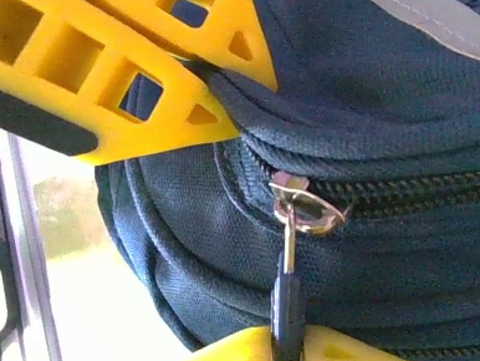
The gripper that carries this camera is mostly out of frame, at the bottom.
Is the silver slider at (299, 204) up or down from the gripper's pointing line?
Up.
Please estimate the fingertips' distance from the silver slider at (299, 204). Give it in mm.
About 30 mm.
